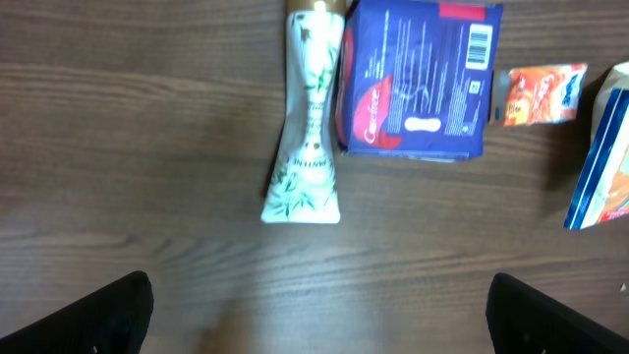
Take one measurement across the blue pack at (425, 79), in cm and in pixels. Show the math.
Physical span ≈ 12.0 cm
Edge pixels: (340, 73), (490, 84)
Span in pixels = √((490 − 340)² + (84 − 73)²) = 150 px
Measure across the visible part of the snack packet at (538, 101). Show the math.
Physical span ≈ 5.0 cm
Edge pixels: (537, 67), (540, 122)
Span in pixels = √((540 − 537)² + (122 − 67)²) = 55 px
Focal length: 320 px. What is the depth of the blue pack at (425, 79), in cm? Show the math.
Depth = focal length × physical span / span in pixels = 320 × 12.0 / 150 = 25.6 cm
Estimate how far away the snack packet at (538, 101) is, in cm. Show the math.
Depth = focal length × physical span / span in pixels = 320 × 5.0 / 55 = 29.1 cm
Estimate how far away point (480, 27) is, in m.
0.243
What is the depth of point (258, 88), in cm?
29.8
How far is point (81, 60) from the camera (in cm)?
28.3
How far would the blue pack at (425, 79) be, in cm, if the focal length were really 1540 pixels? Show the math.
Depth = focal length × physical span / span in pixels = 1540 × 12.0 / 150 = 123.2 cm
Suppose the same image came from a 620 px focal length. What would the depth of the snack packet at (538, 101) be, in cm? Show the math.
Depth = focal length × physical span / span in pixels = 620 × 5.0 / 55 = 56.4 cm
